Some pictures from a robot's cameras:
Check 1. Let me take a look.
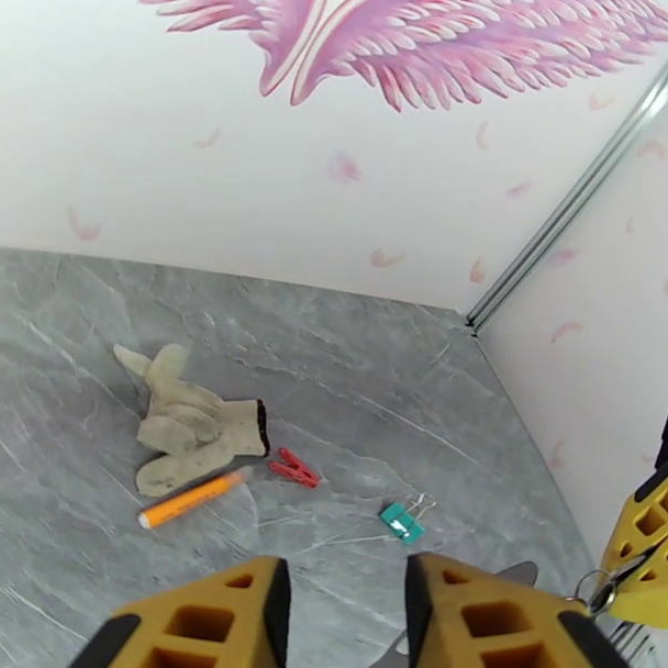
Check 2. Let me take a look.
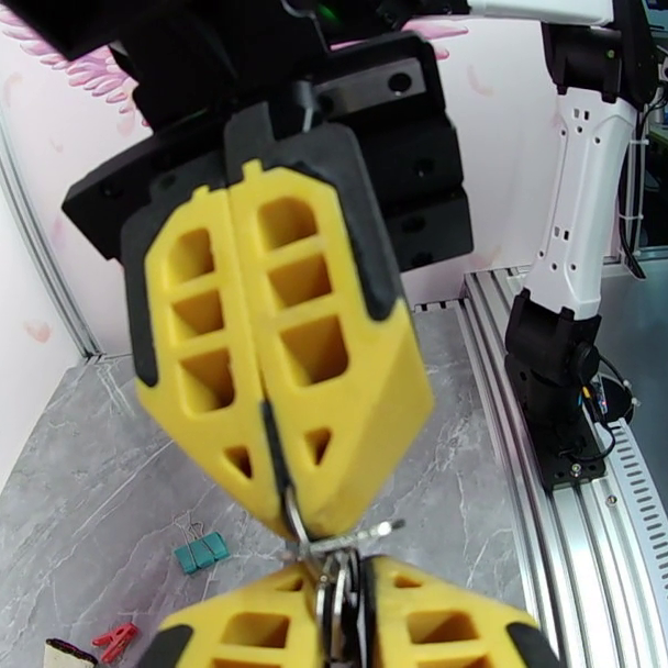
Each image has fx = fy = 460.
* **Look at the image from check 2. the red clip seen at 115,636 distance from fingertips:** 0.41 meters.
